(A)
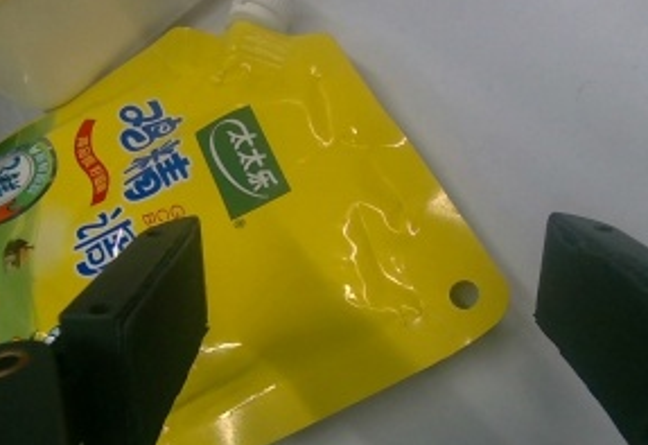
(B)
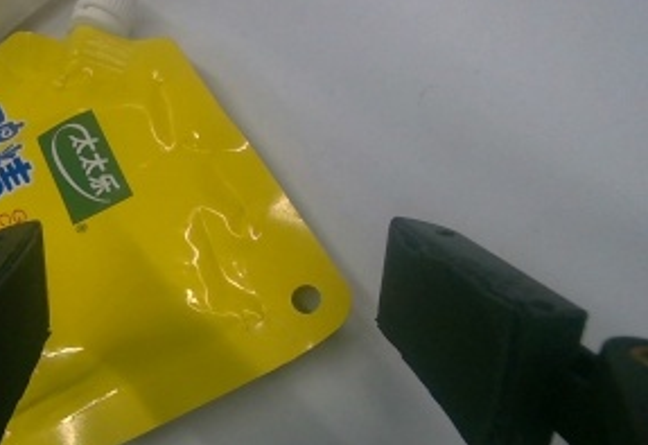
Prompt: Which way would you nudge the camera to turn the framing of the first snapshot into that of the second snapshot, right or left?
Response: Right.

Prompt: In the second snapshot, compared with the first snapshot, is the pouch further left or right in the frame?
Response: Left.

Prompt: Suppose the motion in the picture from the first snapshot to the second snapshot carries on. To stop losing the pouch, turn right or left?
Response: Left.

